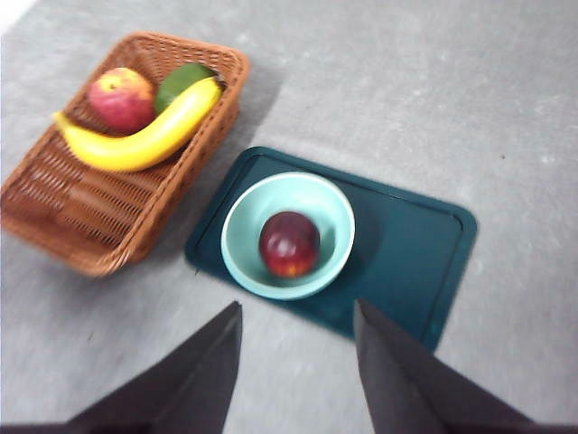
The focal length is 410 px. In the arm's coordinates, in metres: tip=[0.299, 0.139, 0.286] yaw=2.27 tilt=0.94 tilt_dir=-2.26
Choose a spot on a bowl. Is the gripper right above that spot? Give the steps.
Bowl: at (239, 236)
Spot straight below the gripper: (367, 410)
Offset right in the picture ≈ -0.104 m
Offset up in the picture ≈ 0.144 m
Picture right, in the arm's axes = (cos(yaw), sin(yaw)) = (cos(2.27), sin(2.27)) = (-0.644, 0.765)
Picture up, in the arm's axes = (-sin(yaw), cos(yaw)) = (-0.765, -0.644)
Move = offset right × picture right + offset up × picture up = -0.104 × (-0.644, 0.765) + 0.144 × (-0.765, -0.644) = (-0.043, -0.172) m
Goal = tip + move = (0.299, 0.139) + (-0.043, -0.172) = (0.256, -0.033) m
Length of the move = √((-0.043)² + (-0.172)²) = 0.177 m
Lined up (within 0.02 m)? 0.177 ≥ 0.02, so no
